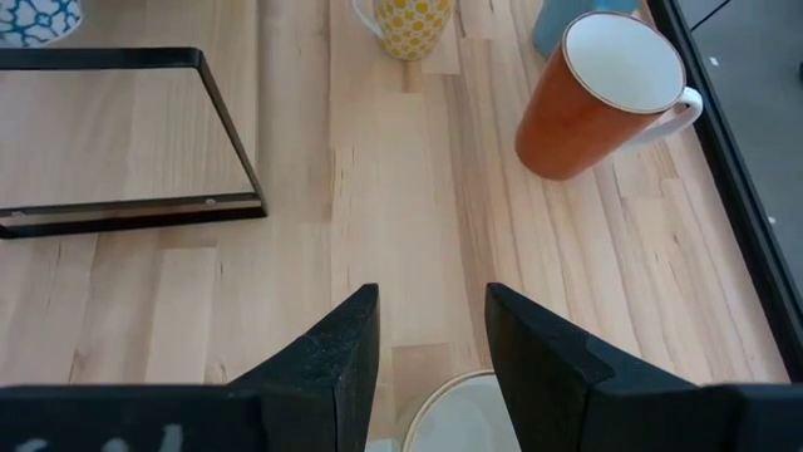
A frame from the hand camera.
Query: Loading items starting from the right side of the image, is the reddish-brown mug at (611, 83) loaded before or after the yellow-dotted mug at (408, 24)?
Result: before
Query: If the arm must grab whichever item is horizontally nearer the left edge of the image, which does it take, the pale mug at (38, 20) or the reddish-brown mug at (611, 83)?
Result: the pale mug
Query: The gripper is over the pale mug at (38, 20) and must go to the yellow-dotted mug at (408, 24). Which way across the image should it move, right or left?
Result: right
